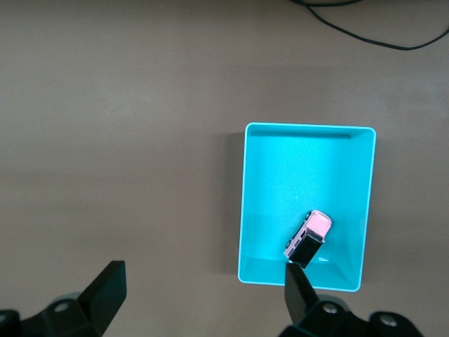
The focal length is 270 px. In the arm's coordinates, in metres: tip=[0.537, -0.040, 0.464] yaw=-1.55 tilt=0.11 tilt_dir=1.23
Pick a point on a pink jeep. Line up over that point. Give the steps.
Pink jeep: pixel (307, 240)
Spot straight below the gripper: (240, 180)
Gap right in the image ≈ 0.141 m
Gap up in the image ≈ -0.121 m
Image right, in the arm's axes = (cos(yaw), sin(yaw)) = (cos(-1.55), sin(-1.55)) = (0.021, -1.000)
Image up, in the arm's axes = (-sin(yaw), cos(yaw)) = (1.000, 0.021)
Move = gap right × image right + gap up × image up = 0.141 × (0.021, -1.000) + (-0.121) × (1.000, 0.021) = (-0.118, -0.144) m
New position = tip + move = (0.537, -0.040) + (-0.118, -0.144) = (0.419, -0.184) m
Length of the move = √((-0.118)² + (-0.144)²) = 0.186 m
Lined up before moving (within 0.02 m)? 0.186 ≥ 0.02, so no
